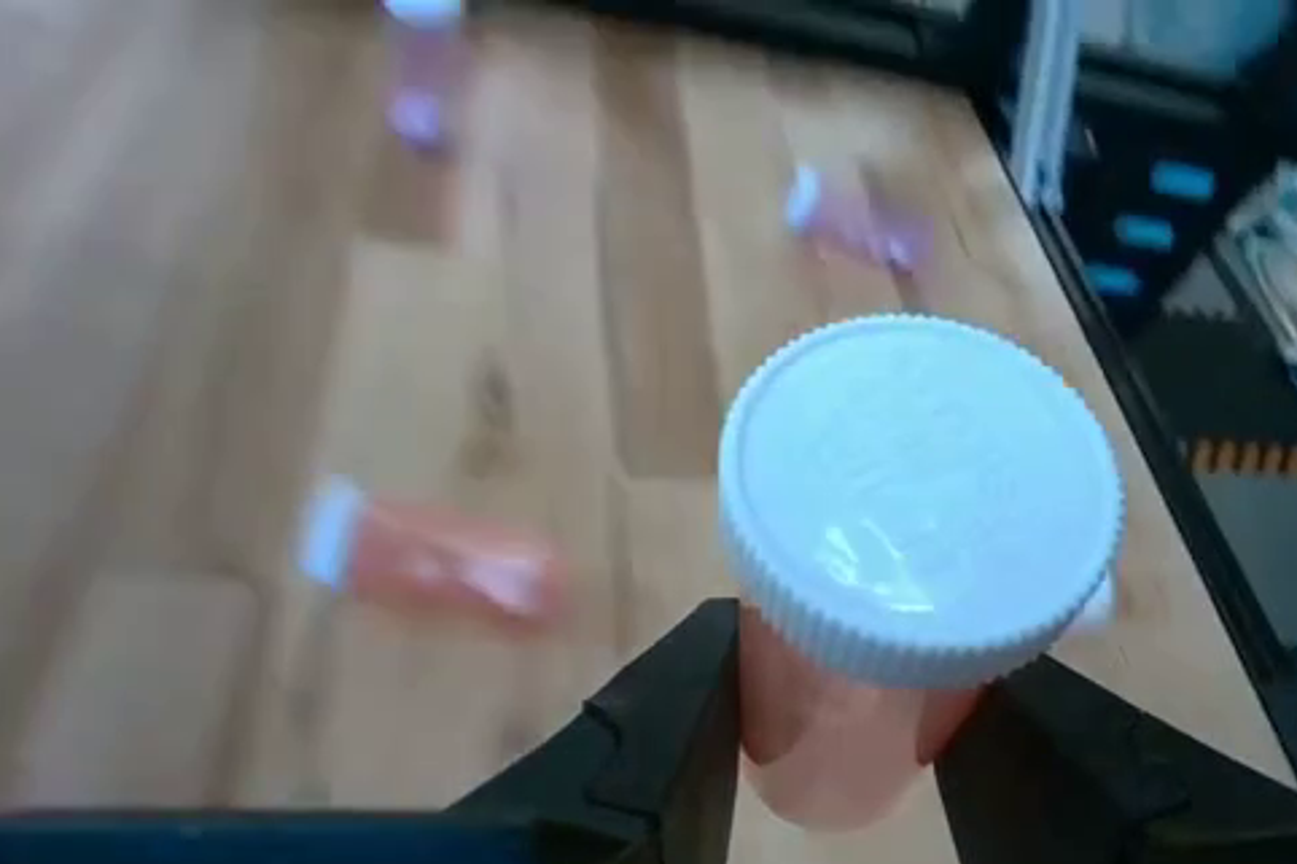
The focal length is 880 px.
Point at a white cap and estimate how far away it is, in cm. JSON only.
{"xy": [918, 475], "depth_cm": 6.2}
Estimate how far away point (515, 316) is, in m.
0.32
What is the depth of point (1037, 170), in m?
0.47
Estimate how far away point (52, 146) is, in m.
0.31
